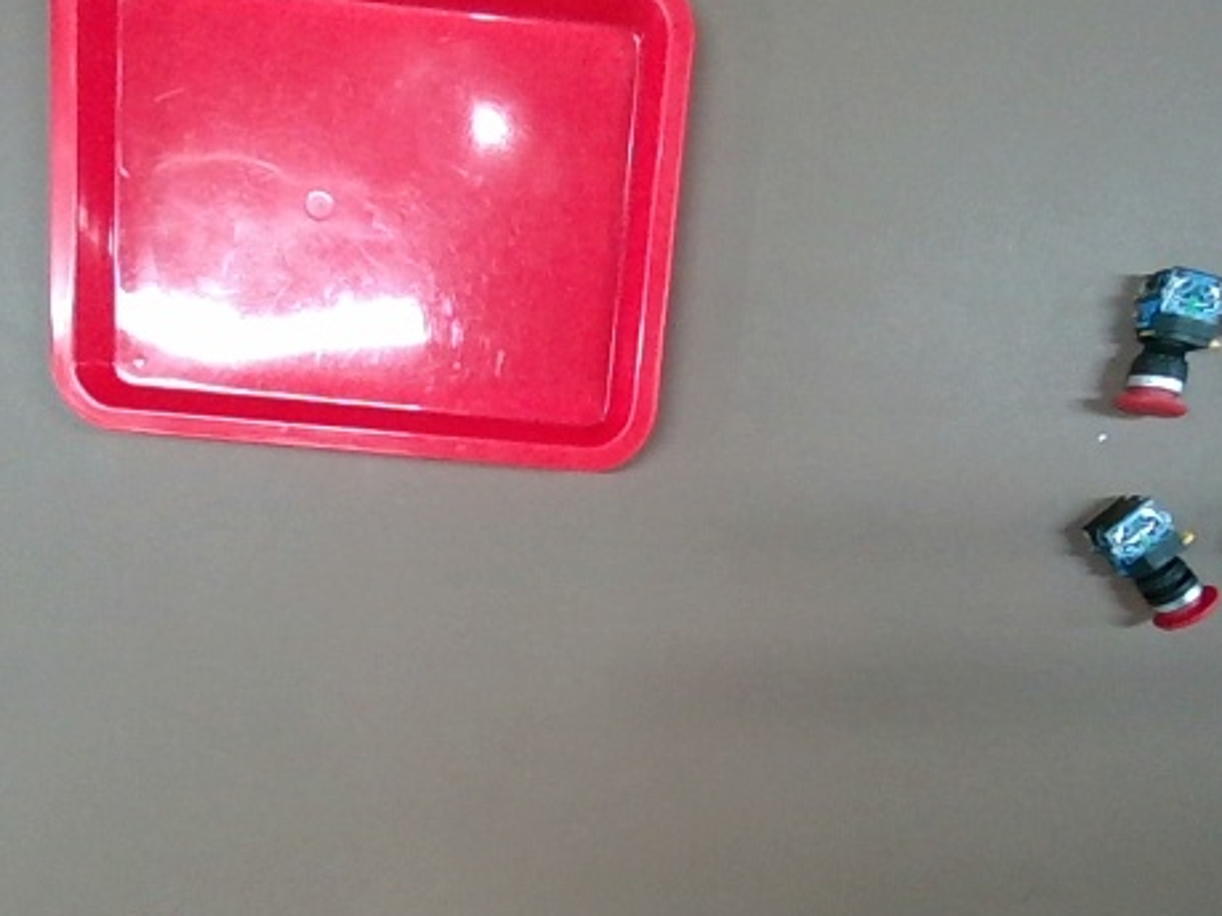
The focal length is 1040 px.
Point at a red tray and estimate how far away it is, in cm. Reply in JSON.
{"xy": [368, 185], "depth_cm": 57.3}
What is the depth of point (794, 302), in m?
0.590
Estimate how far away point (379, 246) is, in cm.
57.9
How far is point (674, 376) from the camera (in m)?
0.597
